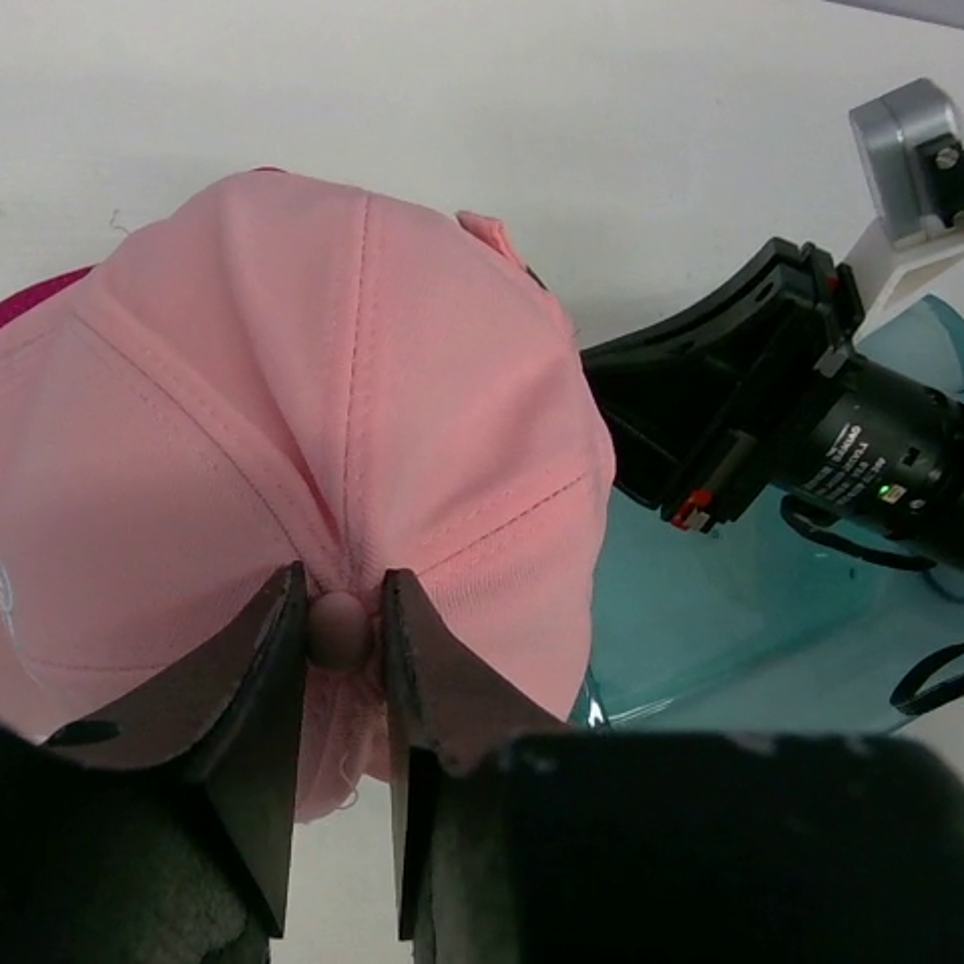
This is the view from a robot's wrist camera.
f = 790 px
the pink hat z distance from camera - 14.7 cm
the pink hat lateral displacement - 0.7 cm left
